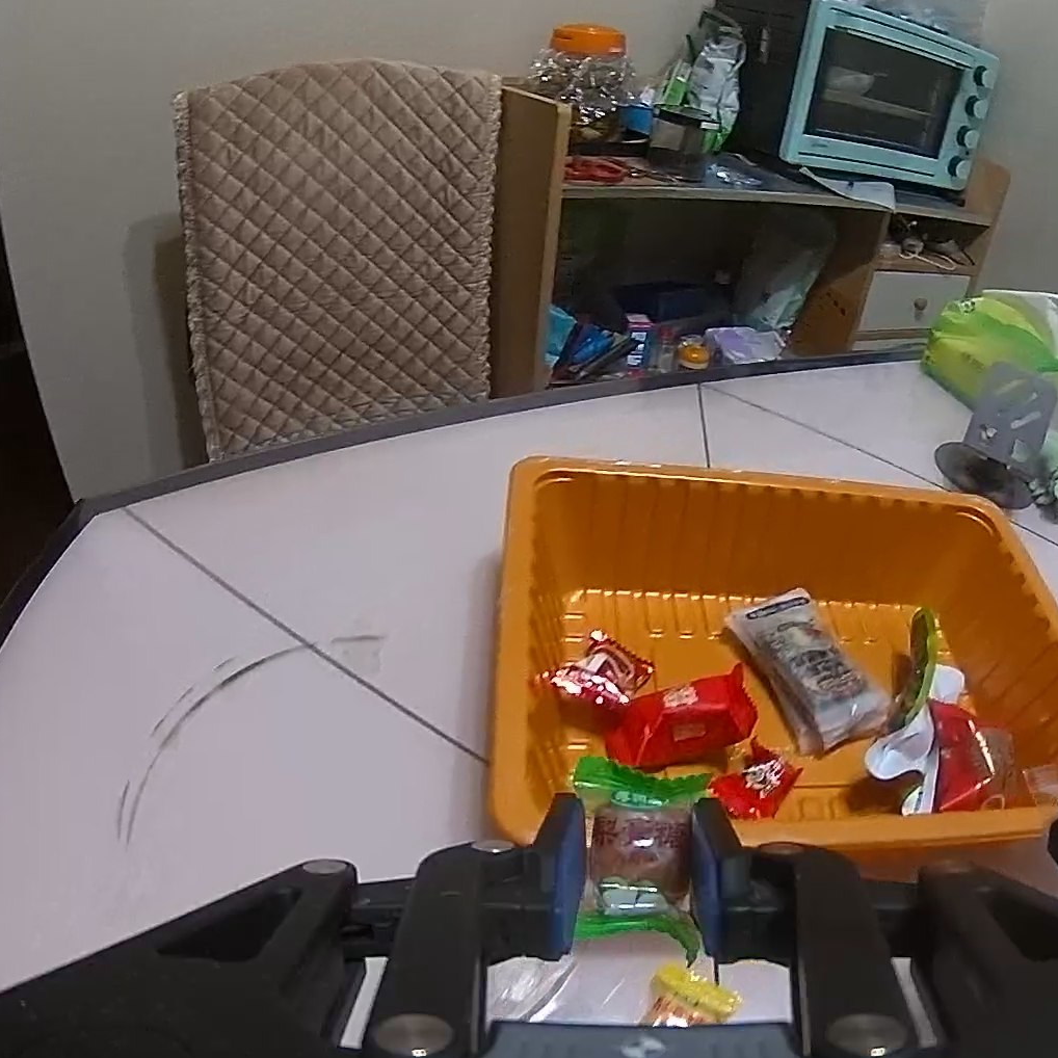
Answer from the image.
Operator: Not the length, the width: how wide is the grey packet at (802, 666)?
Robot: 4.3 centimetres
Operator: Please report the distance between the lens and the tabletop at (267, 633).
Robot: 36.5 centimetres
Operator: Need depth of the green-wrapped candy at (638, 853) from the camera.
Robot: 14.1 centimetres
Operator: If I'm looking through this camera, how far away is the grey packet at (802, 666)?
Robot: 36.6 centimetres
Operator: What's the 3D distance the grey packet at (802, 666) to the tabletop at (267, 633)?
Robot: 26.9 centimetres
